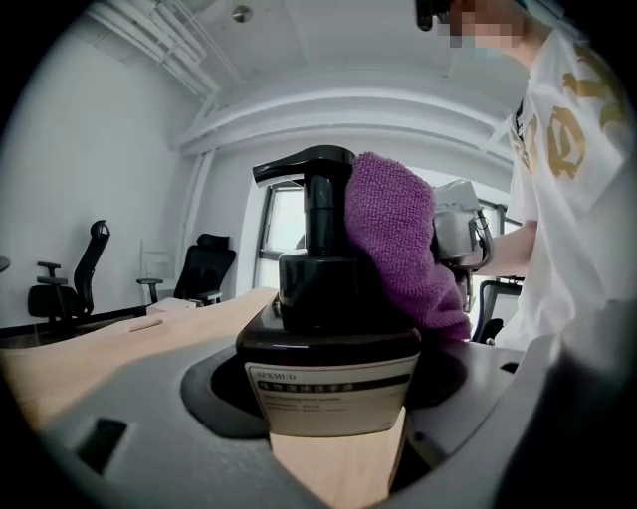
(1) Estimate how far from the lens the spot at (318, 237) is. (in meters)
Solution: 0.094 meters
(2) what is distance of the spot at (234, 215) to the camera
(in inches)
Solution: 54.0 inches
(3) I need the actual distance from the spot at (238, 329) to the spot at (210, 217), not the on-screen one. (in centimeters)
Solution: 162.3 centimeters
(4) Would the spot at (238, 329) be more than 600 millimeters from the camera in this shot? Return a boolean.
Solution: False
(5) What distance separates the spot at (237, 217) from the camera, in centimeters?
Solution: 136.2 centimeters
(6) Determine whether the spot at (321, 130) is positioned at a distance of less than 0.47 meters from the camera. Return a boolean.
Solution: False
